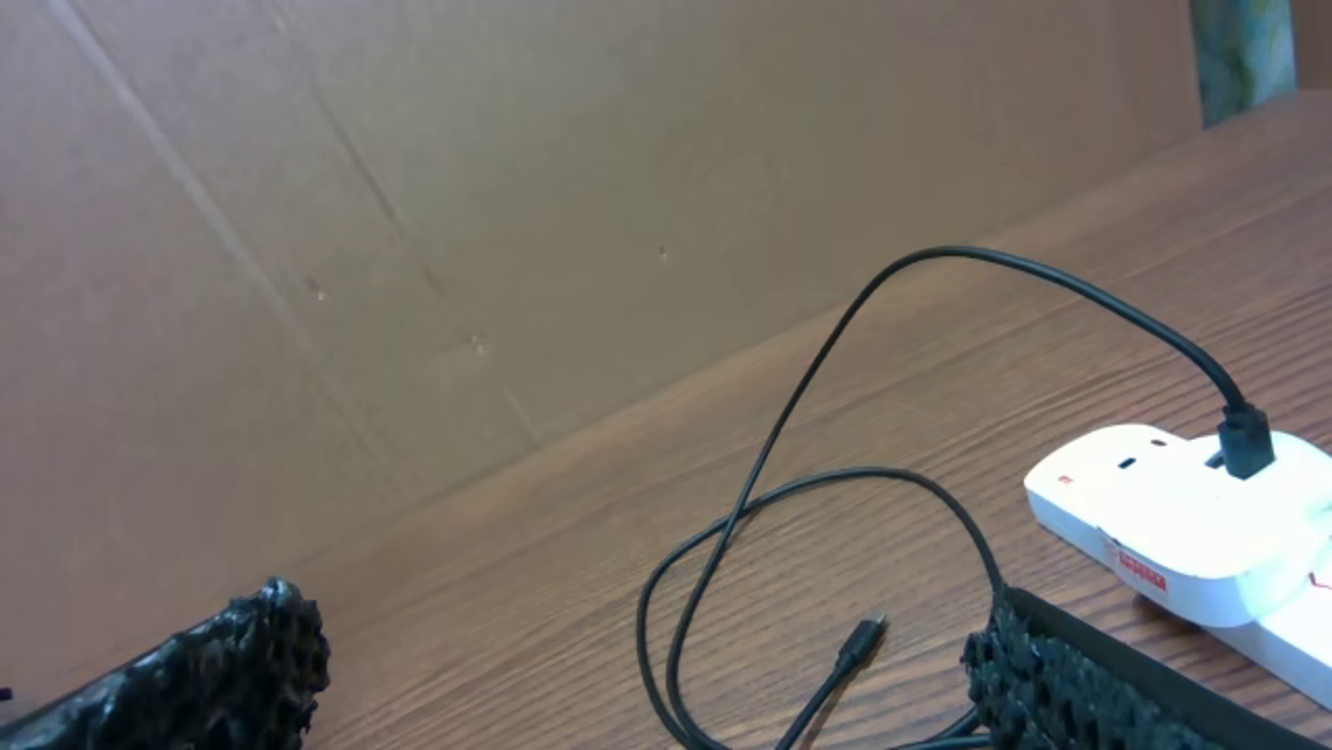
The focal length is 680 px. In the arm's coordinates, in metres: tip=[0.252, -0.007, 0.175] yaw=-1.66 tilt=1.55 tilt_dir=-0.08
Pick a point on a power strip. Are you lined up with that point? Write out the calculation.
Power strip: pixel (1214, 540)
Where the gripper would land if it went straight down: below the image
Error right in the image ≈ 0.130 m
Error up in the image ≈ 0.105 m
Image right, in the arm's axes = (cos(yaw), sin(yaw)) = (cos(-1.66), sin(-1.66)) = (-0.089, -0.996)
Image up, in the arm's axes = (-sin(yaw), cos(yaw)) = (0.996, -0.089)
Move = error right · image right + error up · image up = 0.130 · (-0.089, -0.996) + 0.105 · (0.996, -0.089) = (0.093, -0.139) m
Goal = tip + move = (0.252, -0.007) + (0.093, -0.139) = (0.345, -0.146) m
Length of the move = √(0.093² + (-0.139)²) = 0.167 m
Lined up (within 0.02 m)? 0.167 ≥ 0.02, so no
